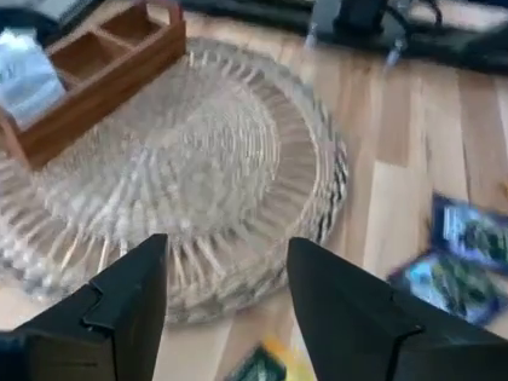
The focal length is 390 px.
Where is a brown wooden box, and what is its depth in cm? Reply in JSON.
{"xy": [113, 59], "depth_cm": 43.3}
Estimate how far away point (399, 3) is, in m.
0.533
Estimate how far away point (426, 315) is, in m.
0.065
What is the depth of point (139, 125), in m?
0.414
